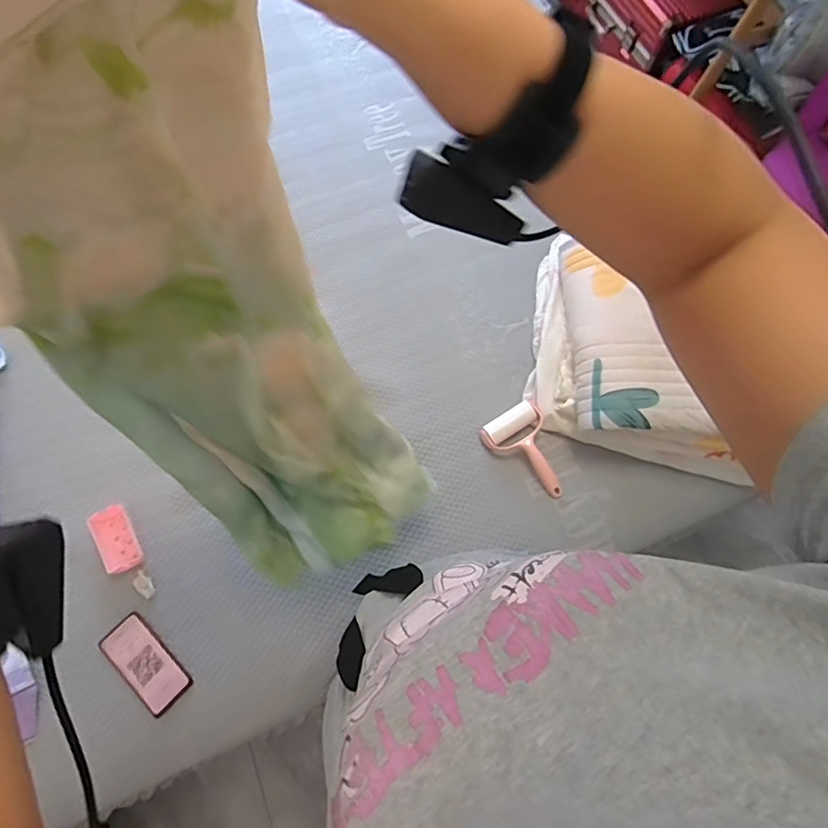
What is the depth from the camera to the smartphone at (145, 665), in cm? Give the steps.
Edge pixels: (114, 627), (176, 701)
True span parallel to the image plane ≈ 15.5 cm
Apparent span = √((176 − 114)² + (701 − 627)²) = 97 px
Focal length ≈ 510 px
Depth = focal length × true span ÷ apparent span = 510 × 15.5 ÷ 97 = 81.5 cm
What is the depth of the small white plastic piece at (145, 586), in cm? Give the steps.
Edge pixels: (135, 574), (153, 596)
True span parallel to the image plane ≈ 4.9 cm
Apparent span = √((153 − 135)² + (596 − 574)²) = 28 px
Depth = focal length × true span ÷ apparent span = 510 × 4.9 ÷ 28 = 89.2 cm
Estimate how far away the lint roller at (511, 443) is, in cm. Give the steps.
Edge pixels: (501, 413), (556, 499)
True span parallel to the image plane ≈ 18.8 cm
Apparent span = √((556 − 501)² + (499 − 413)²) = 102 px
Depth = focal length × true span ÷ apparent span = 510 × 18.8 ÷ 102 = 94.0 cm
